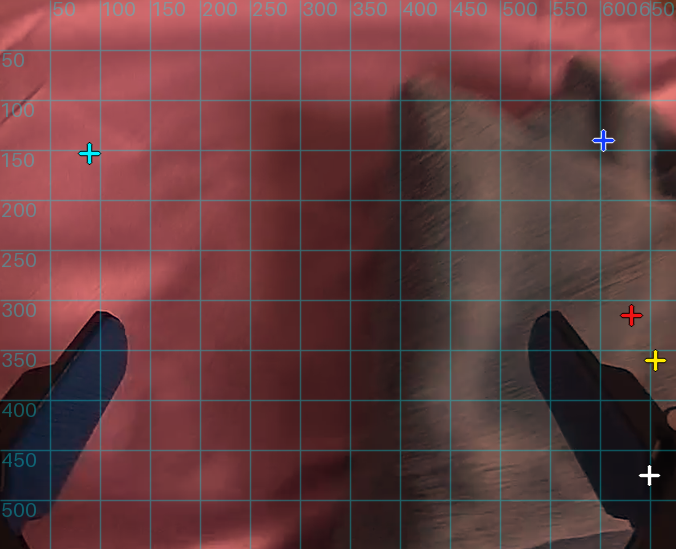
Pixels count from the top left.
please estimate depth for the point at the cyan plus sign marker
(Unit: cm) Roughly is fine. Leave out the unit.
16

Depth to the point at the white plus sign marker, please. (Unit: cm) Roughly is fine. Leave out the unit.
6

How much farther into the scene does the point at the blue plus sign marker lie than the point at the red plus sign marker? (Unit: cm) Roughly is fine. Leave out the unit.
5

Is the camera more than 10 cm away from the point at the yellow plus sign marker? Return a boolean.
true

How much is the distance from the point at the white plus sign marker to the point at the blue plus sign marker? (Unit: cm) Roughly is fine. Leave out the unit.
18

